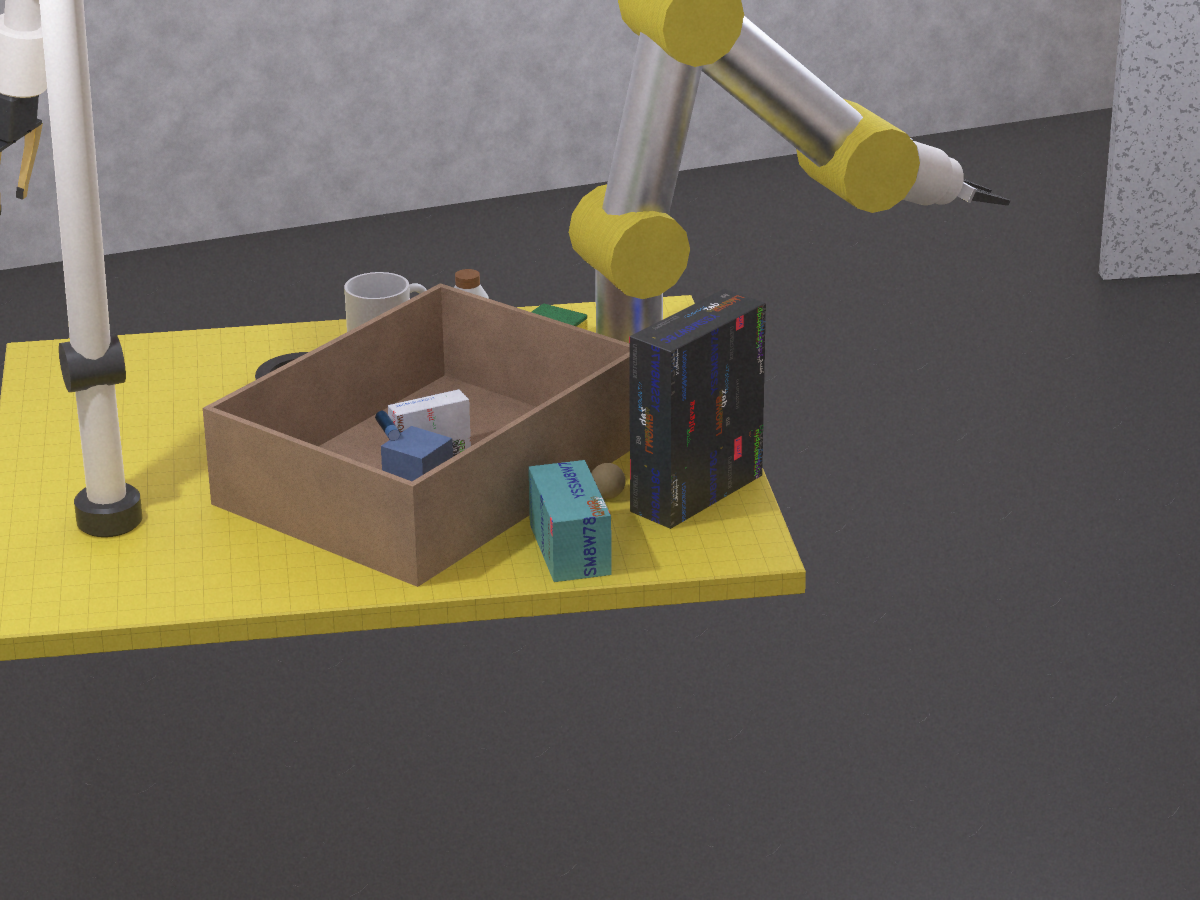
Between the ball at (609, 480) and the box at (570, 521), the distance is 0.17 m.
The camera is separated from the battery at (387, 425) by 2.98 m.
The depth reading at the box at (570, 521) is 2.79 m.
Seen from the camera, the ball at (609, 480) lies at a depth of 2.95 m.
